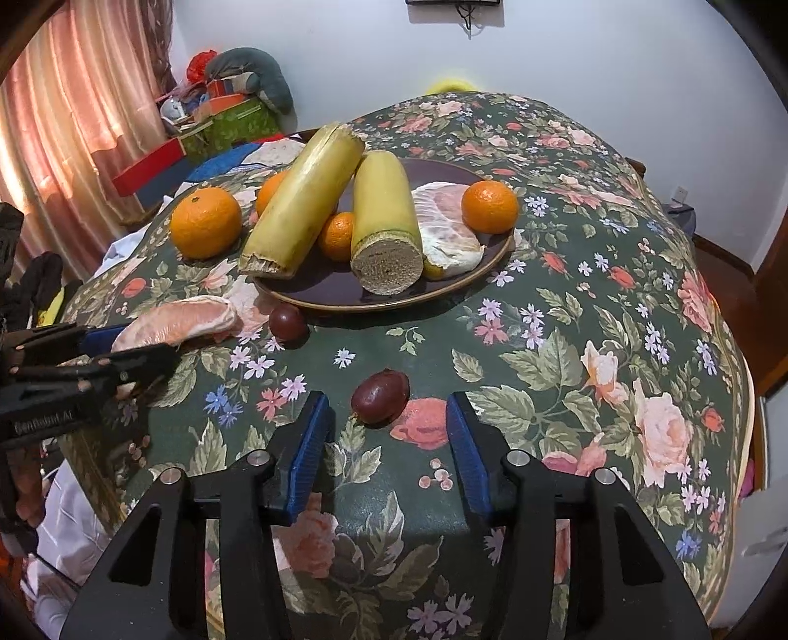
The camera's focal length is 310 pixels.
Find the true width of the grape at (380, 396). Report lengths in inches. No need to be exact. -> Best guess: 1 in.
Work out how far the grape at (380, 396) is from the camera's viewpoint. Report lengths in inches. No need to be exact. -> 5 in or so.
